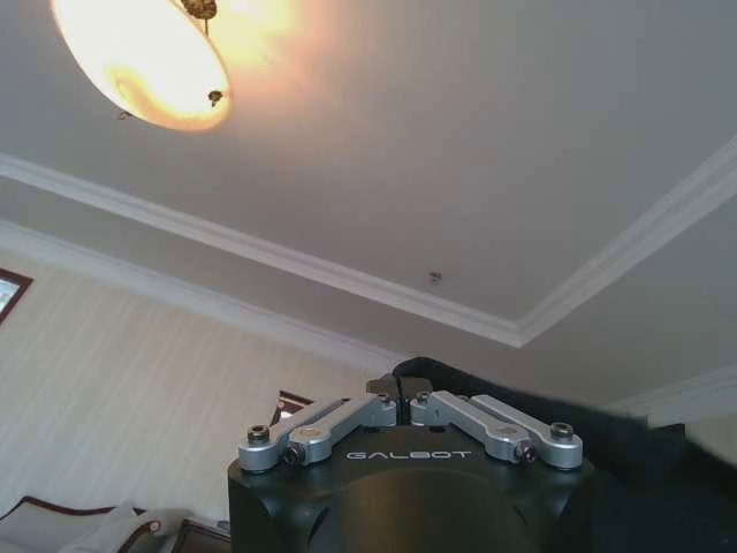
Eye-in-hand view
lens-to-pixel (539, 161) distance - 1.77 meters
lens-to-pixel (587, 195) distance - 1.84 meters
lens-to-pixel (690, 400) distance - 2.64 meters
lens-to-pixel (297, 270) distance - 2.97 meters
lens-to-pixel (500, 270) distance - 2.49 meters
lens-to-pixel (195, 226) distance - 2.98 meters
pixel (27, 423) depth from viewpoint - 3.22 meters
